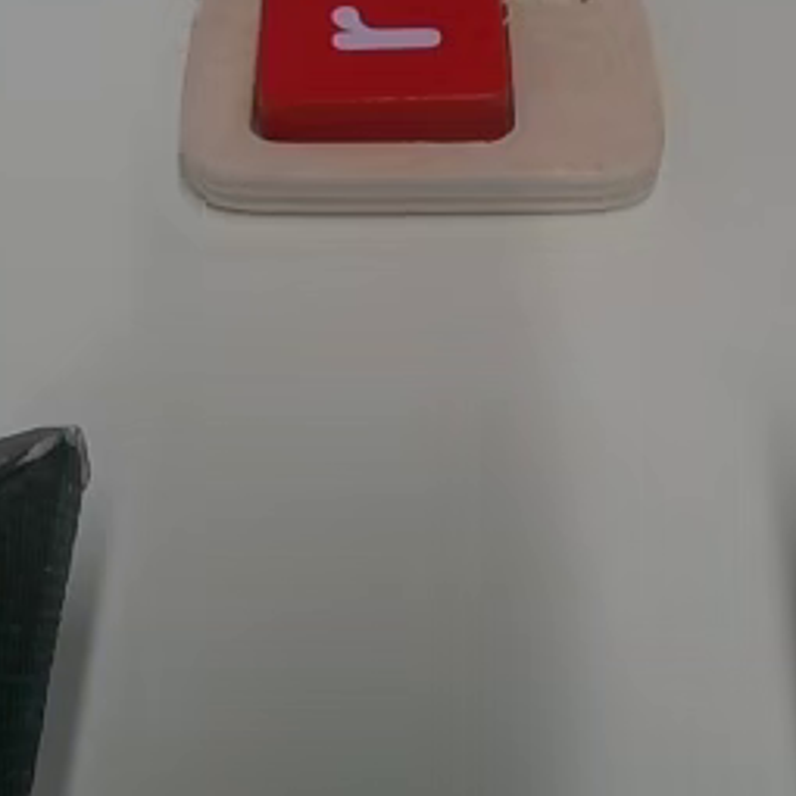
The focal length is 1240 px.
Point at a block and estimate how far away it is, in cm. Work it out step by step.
Location: (382, 35)
Opposite edges: (260, 42), (507, 42)
Apparent size = 507 - 260 = 247 px
True size ≈ 3.1 cm
Distance = focal length * true size / apparent size = 1240 * 3.1 / 247 = 15.6 cm
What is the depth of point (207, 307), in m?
0.144
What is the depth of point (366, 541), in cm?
12.7
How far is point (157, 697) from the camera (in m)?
0.117
